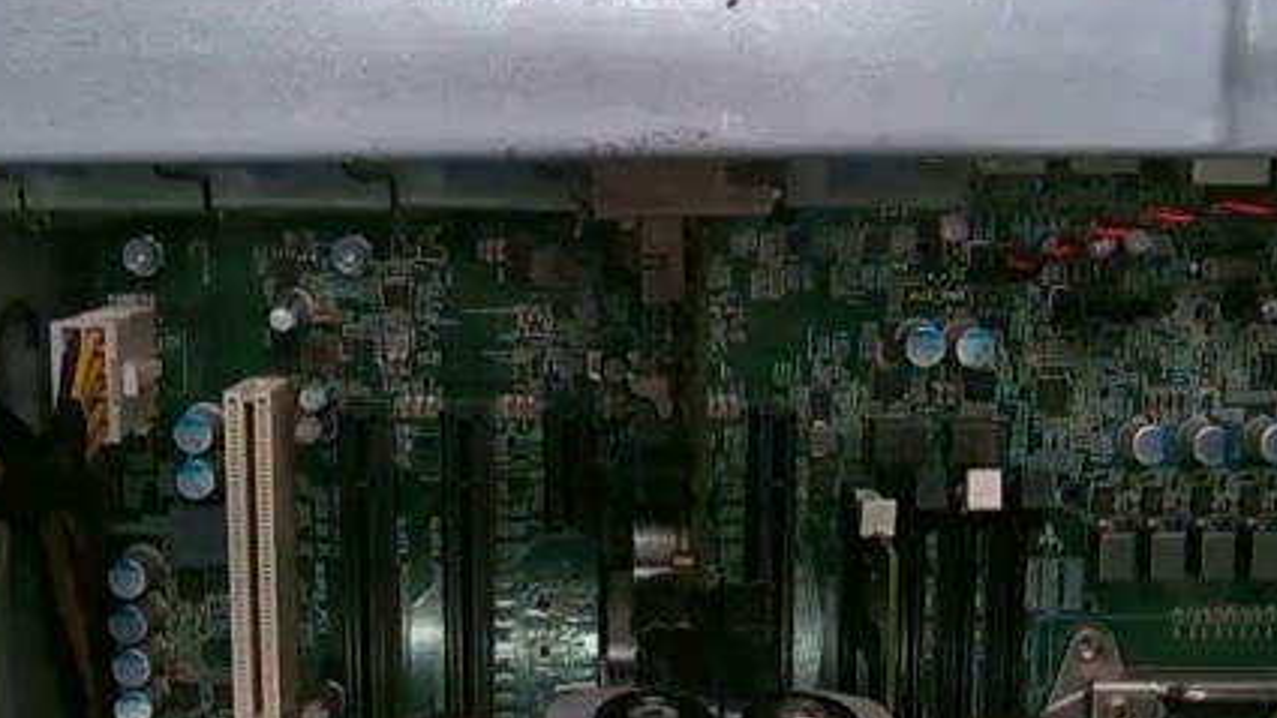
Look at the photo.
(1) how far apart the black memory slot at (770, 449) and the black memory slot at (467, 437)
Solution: about 6.0 cm
